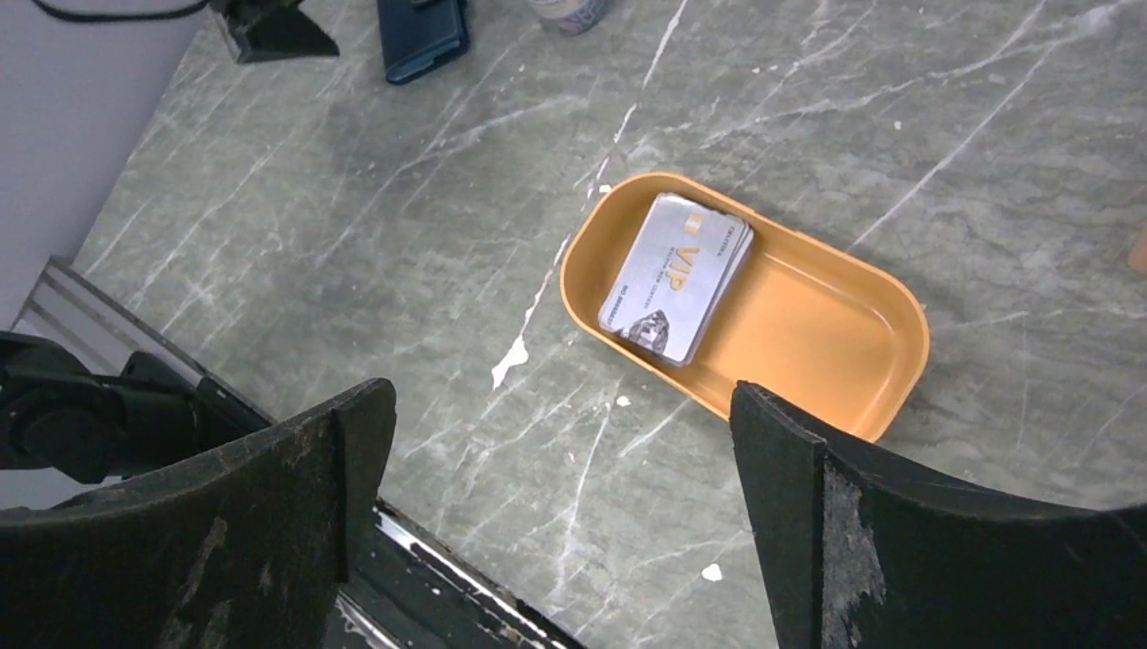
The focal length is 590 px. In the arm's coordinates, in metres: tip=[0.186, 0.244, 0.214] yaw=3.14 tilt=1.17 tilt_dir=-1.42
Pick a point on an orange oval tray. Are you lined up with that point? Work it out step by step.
Orange oval tray: pixel (837, 325)
Spot straight below the gripper: (701, 445)
Offset right in the picture: about 0.078 m
Offset up in the picture: about 0.062 m
Picture right, in the arm's axes = (cos(yaw), sin(yaw)) = (cos(3.14), sin(3.14)) = (-1.000, 0.002)
Picture up, in the arm's axes = (-sin(yaw), cos(yaw)) = (-0.002, -1.000)
Move = offset right * picture right + offset up * picture up = 0.078 * (-1.000, 0.002) + 0.062 * (-0.002, -1.000) = (-0.078, -0.062) m
Target = tip + move = (0.186, 0.244) + (-0.078, -0.062) = (0.108, 0.182) m
Length of the move = sqrt((-0.078)^2 + (-0.062)^2) = 0.100 m
Lined up (within 0.02 m)? 0.100 >= 0.02, so no
